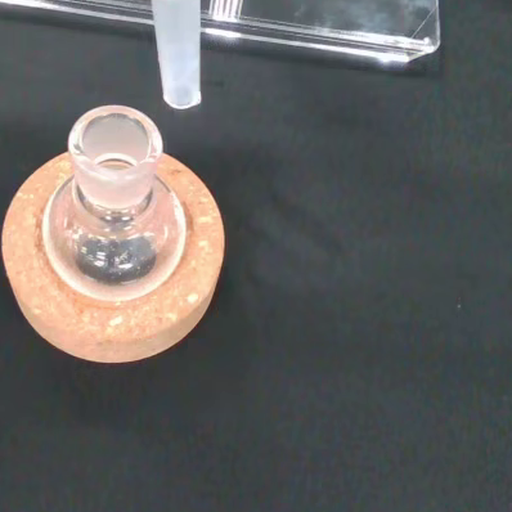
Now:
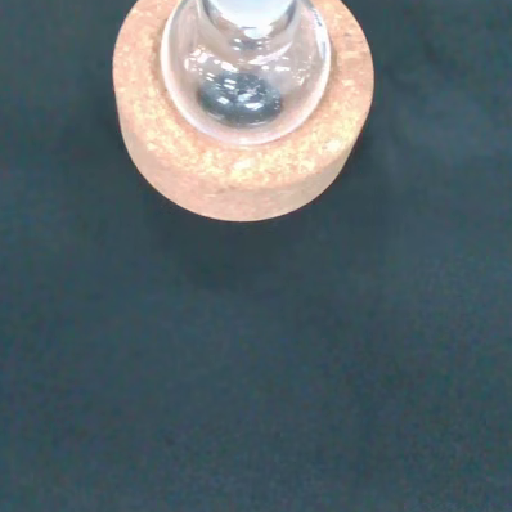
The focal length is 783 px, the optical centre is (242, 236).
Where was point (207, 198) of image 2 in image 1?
[89, 349]
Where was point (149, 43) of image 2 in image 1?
[33, 221]
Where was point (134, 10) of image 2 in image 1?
[19, 194]
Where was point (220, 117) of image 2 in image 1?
[96, 279]
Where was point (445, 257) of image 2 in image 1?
[296, 379]
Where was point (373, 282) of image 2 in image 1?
[237, 406]
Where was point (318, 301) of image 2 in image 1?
[190, 428]
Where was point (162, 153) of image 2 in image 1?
[46, 316]
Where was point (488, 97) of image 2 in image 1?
[326, 237]
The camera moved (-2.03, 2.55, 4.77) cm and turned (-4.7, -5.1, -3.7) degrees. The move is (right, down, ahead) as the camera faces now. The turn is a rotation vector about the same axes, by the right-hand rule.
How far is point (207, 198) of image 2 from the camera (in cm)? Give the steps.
Match in image 1: (89, 349)
Lens distortion: small
Corrected for the turn = (89, 349) rotated by (4.7, 5.1, 3.7) degrees = (156, 275)
Shift in y = 275 - 198 = 77 px
Pixels from centre = 275 - 236 = 39 px
Depth = (focal length * move down - pixels from centre * move ahead) / shift = (783 * 2.55 - 39 * 4.77) / 77 = (1996.65 - 186.03) / 77 = 1810.62 / 77 = 23.5 cm
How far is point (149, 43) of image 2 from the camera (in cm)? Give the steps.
Match in image 1: (33, 221)
Lens distortion: small
Corrected for the turn = (33, 221) rotated by (4.7, 5.1, 3.7) degrees = (109, 146)
Shift in y = 146 - 43 = 103 px
Pixels from centre = 146 - 236 = -90 px
Depth = (focal length * move down - pixels from centre * move ahead) / shift = (783 * 2.55 - (-90) * 4.77) / 103 = (1996.65 - (-429.3)) / 103 = 2425.95 / 103 = 23.6 cm
